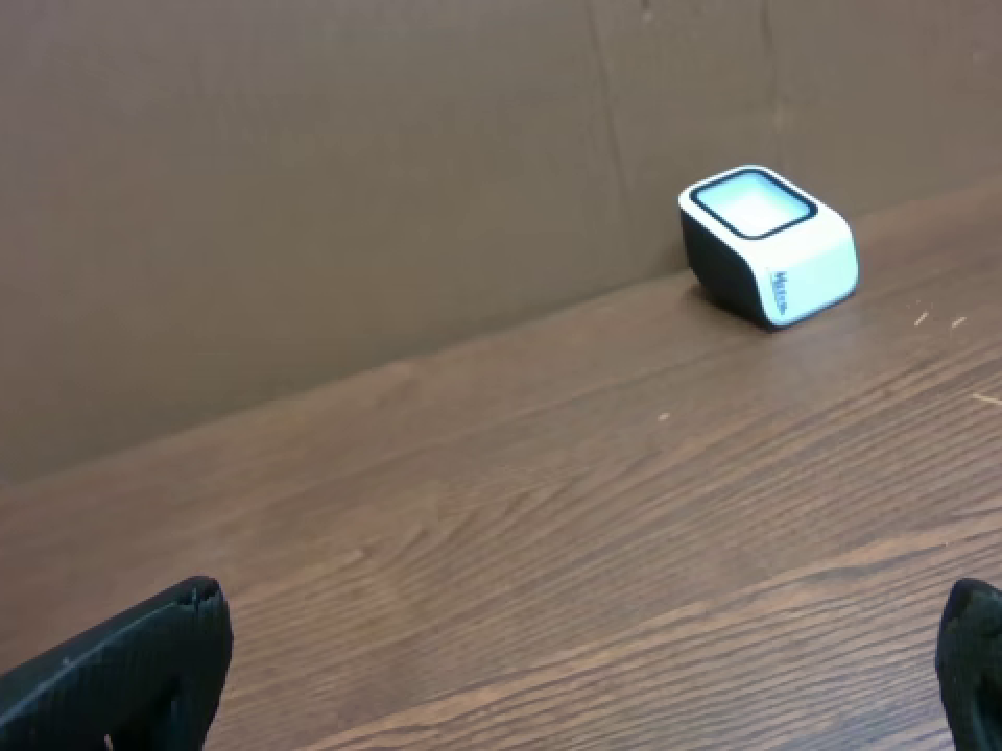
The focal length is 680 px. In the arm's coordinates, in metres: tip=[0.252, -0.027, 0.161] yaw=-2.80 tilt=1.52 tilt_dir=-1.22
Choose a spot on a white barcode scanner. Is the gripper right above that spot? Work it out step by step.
White barcode scanner: at (769, 243)
Spot straight below the gripper: below the picture
Offset right in the picture ≈ 0.119 m
Offset up in the picture ≈ 0.404 m
Picture right, in the arm's axes = (cos(yaw), sin(yaw)) = (cos(-2.80), sin(-2.80)) = (-0.942, -0.335)
Picture up, in the arm's axes = (-sin(yaw), cos(yaw)) = (0.335, -0.942)
Move = offset right × picture right + offset up × picture up = 0.119 × (-0.942, -0.335) + 0.404 × (0.335, -0.942) = (0.023, -0.420) m
Target = tip + move = (0.252, -0.027) + (0.023, -0.420) = (0.275, -0.447) m
Distance to move = √(0.023² + (-0.420)²) = 0.421 m
Lined up (within 0.02 m)? 0.421 ≥ 0.02, so no
